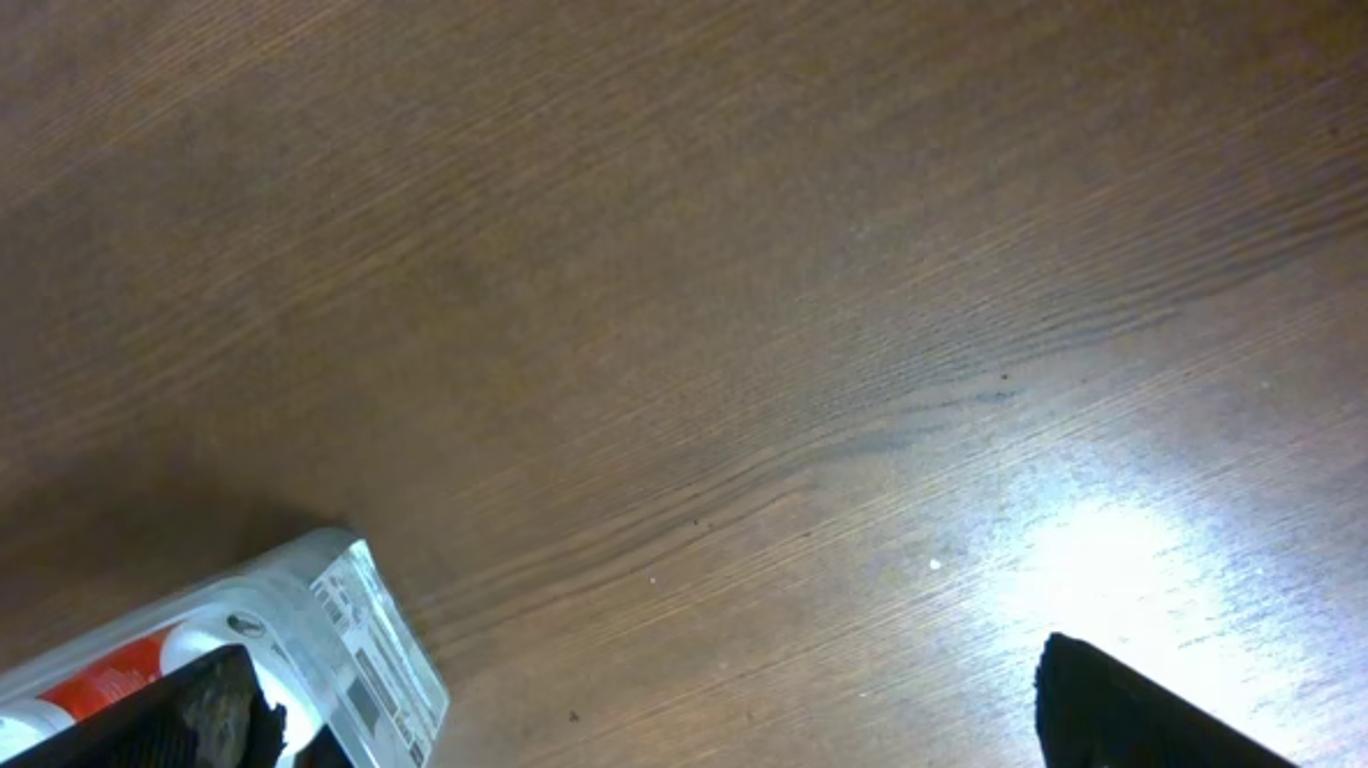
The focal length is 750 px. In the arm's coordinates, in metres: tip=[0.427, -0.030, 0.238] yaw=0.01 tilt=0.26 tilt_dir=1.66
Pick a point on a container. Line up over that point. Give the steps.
Container: pixel (299, 604)
Spot straight below the gripper: (634, 397)
Gap right in the image: about -0.122 m
Gap up in the image: about -0.067 m
Image right, in the arm's axes = (cos(yaw), sin(yaw)) = (cos(0.01), sin(0.01)) = (1.000, 0.010)
Image up, in the arm's axes = (-sin(yaw), cos(yaw)) = (-0.010, 1.000)
Move = gap right * image right + gap up * image up = -0.122 * (1.000, 0.010) + (-0.067) * (-0.010, 1.000) = (-0.121, -0.068) m
New position = tip + move = (0.427, -0.030) + (-0.121, -0.068) = (0.306, -0.098) m
Distance to move = sqrt((-0.121)^2 + (-0.068)^2) = 0.139 m
Lined up to begin with (within 0.02 m)? 0.139 >= 0.02, so no
